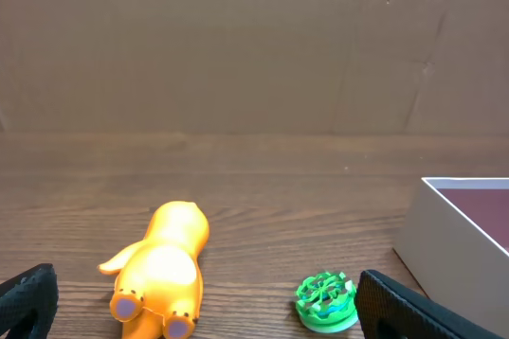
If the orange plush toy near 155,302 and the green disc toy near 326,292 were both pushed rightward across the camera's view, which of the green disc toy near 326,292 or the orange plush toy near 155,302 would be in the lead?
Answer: the green disc toy
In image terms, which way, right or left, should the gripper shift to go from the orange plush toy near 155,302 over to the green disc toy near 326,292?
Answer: right
